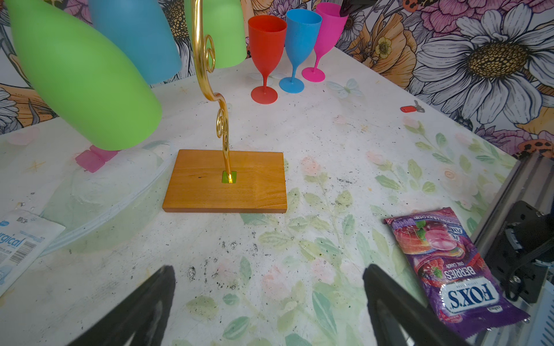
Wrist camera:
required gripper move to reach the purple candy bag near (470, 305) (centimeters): right: 28.4, down: 20.2, forward: 10.1
